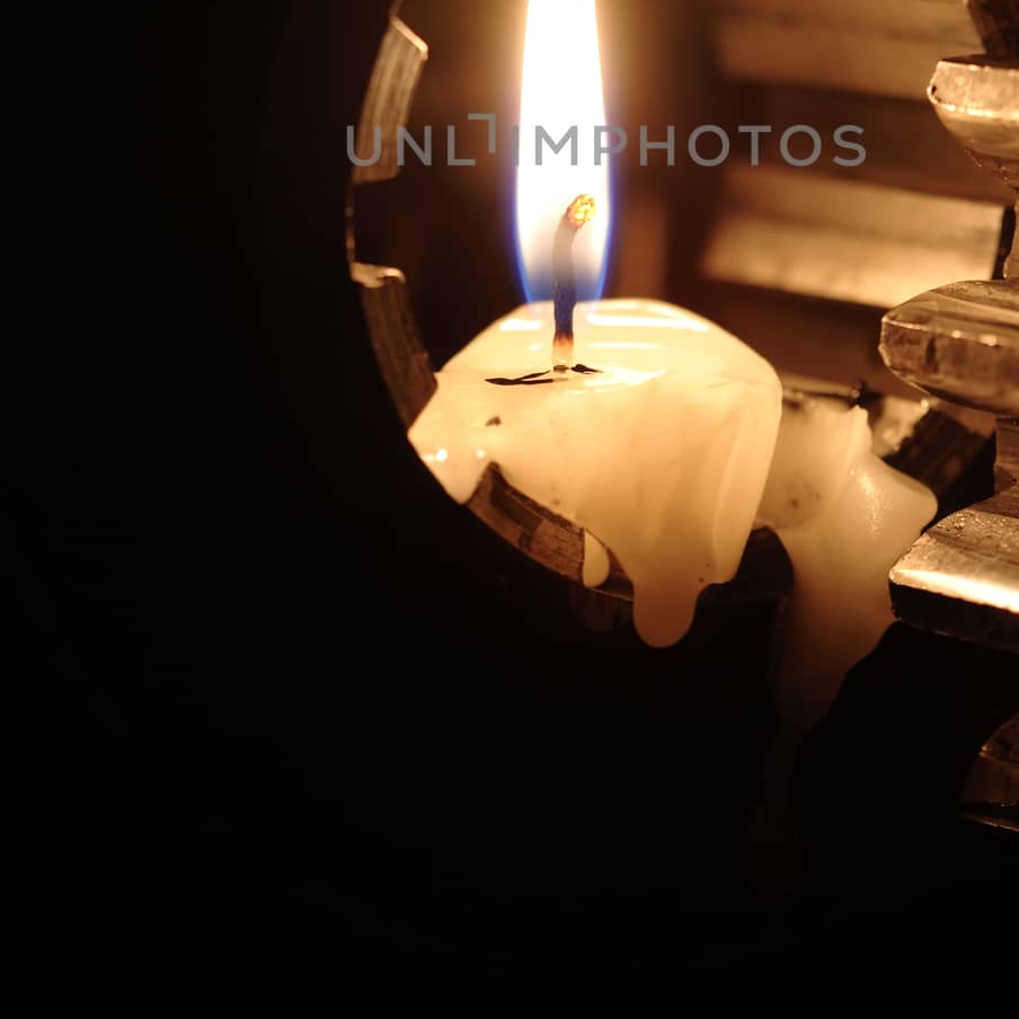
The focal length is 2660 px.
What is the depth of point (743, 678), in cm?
16.1
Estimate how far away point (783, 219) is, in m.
0.22
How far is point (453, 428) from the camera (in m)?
0.16
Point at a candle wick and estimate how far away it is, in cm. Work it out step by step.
Pixel: (567, 280)
Edge pixels: (558, 371), (576, 196)
Apparent size = sqrt((576 - 558)^2 + (371 - 196)^2) = 176 px
Actual size ≈ 1.1 cm
Depth = focal length * actual size / apparent size = 2660 * 1.1 / 176 = 16.6 cm
